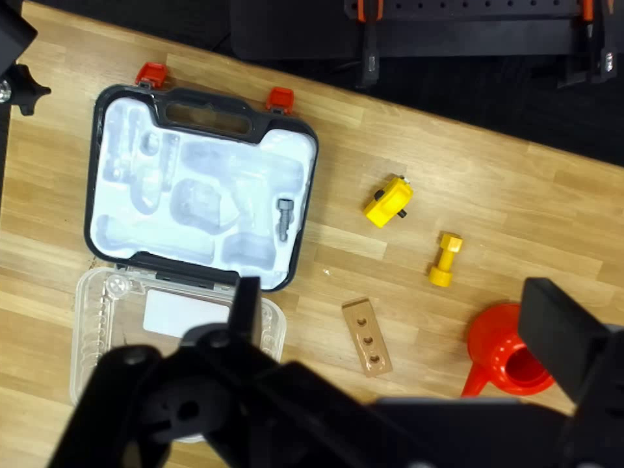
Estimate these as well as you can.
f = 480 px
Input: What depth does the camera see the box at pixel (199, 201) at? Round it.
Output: Approximately 61 centimeters.
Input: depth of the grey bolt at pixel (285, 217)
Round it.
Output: Approximately 60 centimeters.
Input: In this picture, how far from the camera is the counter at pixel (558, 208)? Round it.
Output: Approximately 63 centimeters.
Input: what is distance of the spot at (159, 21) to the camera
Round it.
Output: Approximately 130 centimeters.
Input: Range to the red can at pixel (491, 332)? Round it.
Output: Approximately 62 centimeters.
